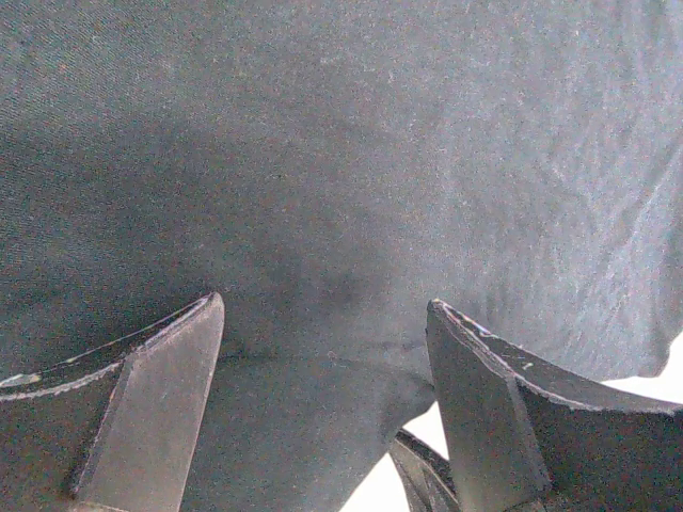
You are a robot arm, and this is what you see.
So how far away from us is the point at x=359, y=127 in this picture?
approximately 16.8 centimetres
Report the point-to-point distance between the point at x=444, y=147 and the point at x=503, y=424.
approximately 14.6 centimetres
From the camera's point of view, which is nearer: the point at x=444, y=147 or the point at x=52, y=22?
the point at x=52, y=22
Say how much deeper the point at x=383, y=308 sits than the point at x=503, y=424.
approximately 12.7 centimetres
